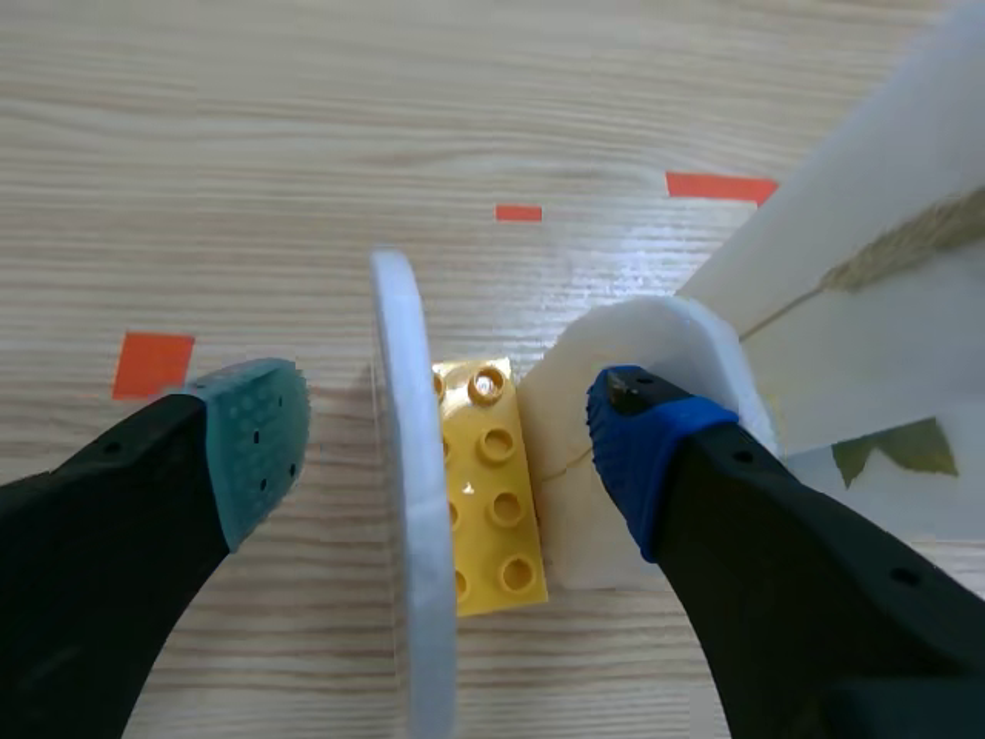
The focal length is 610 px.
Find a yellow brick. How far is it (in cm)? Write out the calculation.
Position in the image: (490, 499)
Endpoints: (478, 360), (503, 608)
Size in pixels = √((503 - 478)² + (608 - 360)²) = 249 px
Actual size ≈ 6.3 cm
Distance = focal length · actual size / size in pixels = 610 · 6.3 / 249 = 15.4 cm
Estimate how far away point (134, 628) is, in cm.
8.5
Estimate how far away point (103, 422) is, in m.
0.163
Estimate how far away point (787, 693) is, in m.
0.077
